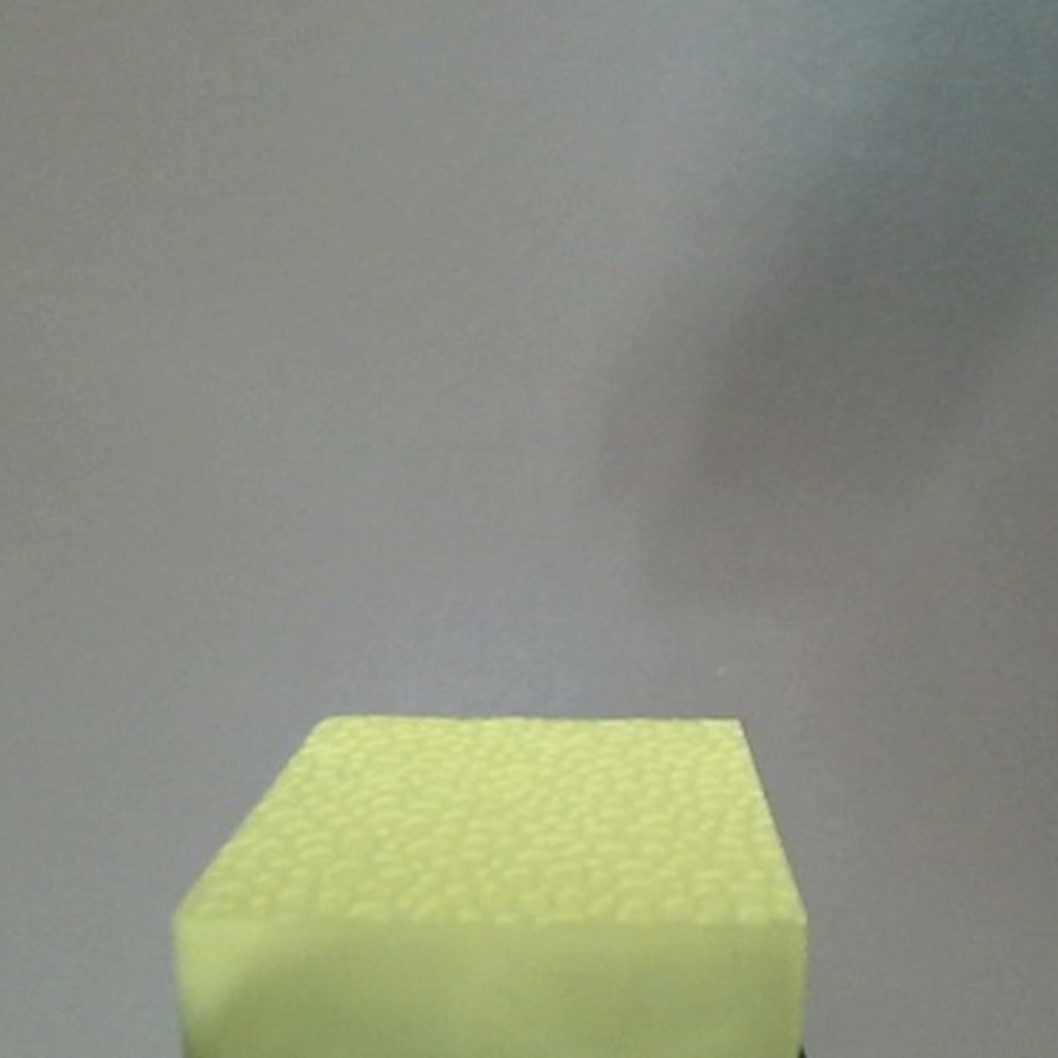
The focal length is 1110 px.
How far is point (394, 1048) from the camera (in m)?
0.105
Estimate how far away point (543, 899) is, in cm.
10.7
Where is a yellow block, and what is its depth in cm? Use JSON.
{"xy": [489, 956], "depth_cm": 10.3}
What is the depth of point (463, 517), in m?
0.348
